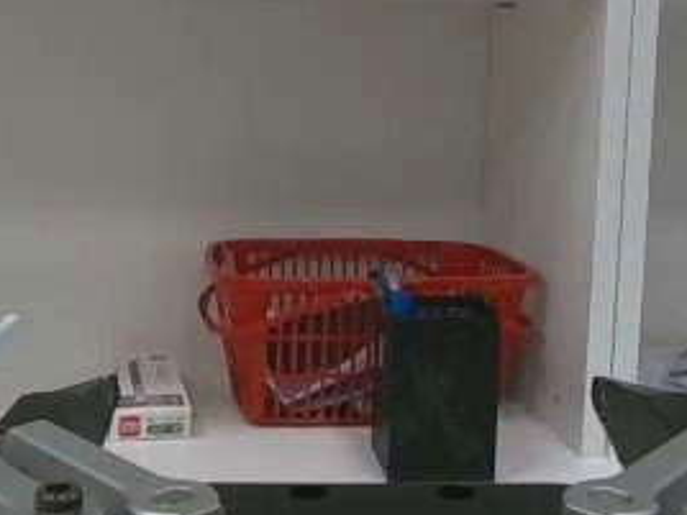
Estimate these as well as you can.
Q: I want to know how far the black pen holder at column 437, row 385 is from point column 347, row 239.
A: roughly 26.8 centimetres
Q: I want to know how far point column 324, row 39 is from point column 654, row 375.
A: roughly 39.0 centimetres
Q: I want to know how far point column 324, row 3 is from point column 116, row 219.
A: roughly 25.8 centimetres
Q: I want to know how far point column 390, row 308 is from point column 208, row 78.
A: roughly 31.6 centimetres
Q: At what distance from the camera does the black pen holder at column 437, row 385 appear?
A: Roughly 64.7 centimetres from the viewpoint.
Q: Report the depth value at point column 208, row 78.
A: The camera is 85.0 centimetres from point column 208, row 78.
